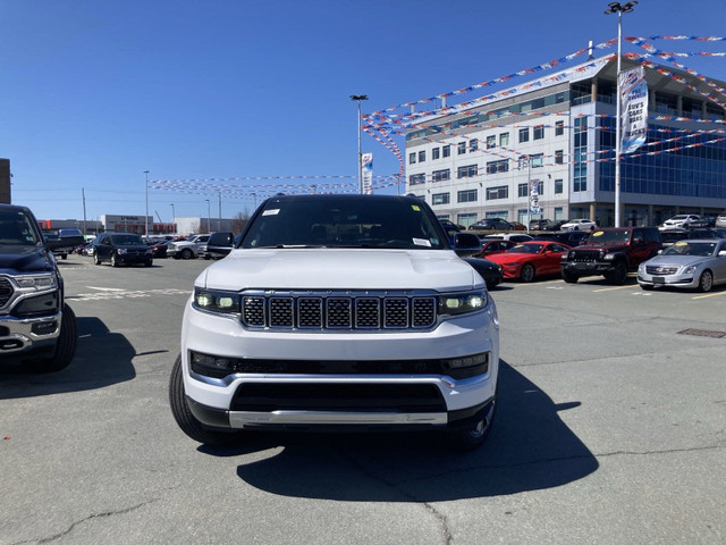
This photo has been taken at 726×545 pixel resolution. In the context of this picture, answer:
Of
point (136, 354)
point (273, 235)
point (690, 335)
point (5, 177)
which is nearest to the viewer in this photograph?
point (273, 235)

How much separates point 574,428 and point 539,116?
205 ft

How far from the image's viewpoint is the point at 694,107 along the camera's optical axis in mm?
65750

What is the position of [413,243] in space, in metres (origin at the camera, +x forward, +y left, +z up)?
(4.51, -0.42, 0.24)

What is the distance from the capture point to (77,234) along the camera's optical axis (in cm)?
760

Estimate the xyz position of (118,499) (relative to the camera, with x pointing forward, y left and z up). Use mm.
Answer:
(3172, 1423, -1318)

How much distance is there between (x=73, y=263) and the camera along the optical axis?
32750mm

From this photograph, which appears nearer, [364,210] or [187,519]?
[187,519]

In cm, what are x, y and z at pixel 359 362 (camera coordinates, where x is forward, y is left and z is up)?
(304, 2, -50)

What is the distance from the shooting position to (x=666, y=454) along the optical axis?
3.83m

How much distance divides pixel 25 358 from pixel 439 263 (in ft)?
14.4

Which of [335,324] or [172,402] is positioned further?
[172,402]

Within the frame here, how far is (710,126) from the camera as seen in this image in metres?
59.8

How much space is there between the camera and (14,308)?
526cm

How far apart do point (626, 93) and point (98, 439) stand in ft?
89.5

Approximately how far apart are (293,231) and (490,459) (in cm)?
237

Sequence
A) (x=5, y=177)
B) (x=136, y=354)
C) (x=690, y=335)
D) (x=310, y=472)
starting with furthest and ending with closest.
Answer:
1. (x=5, y=177)
2. (x=690, y=335)
3. (x=136, y=354)
4. (x=310, y=472)

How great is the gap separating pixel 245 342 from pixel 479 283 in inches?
58.5

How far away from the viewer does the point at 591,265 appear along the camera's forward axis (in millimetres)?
17672

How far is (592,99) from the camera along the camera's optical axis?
56250 mm

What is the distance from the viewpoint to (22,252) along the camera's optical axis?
5.89 meters

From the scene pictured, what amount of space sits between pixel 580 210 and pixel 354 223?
2491 inches
